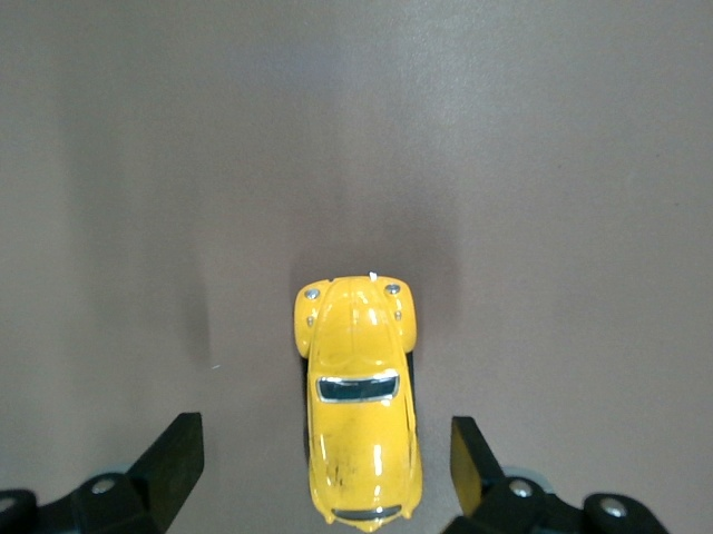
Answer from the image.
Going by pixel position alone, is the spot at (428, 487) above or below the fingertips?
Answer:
Below.
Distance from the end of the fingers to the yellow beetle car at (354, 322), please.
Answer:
4.2 cm.
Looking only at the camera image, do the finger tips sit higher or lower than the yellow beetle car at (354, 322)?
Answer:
Lower.
